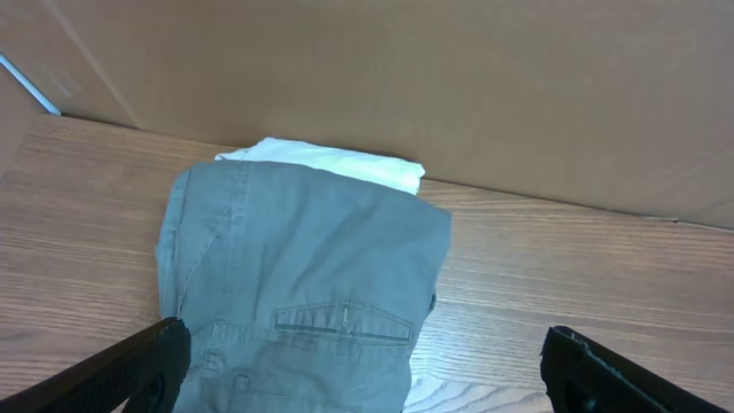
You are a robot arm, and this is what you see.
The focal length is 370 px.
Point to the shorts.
304,275

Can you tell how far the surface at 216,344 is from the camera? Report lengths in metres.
0.332

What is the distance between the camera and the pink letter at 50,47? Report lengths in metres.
Not in this picture

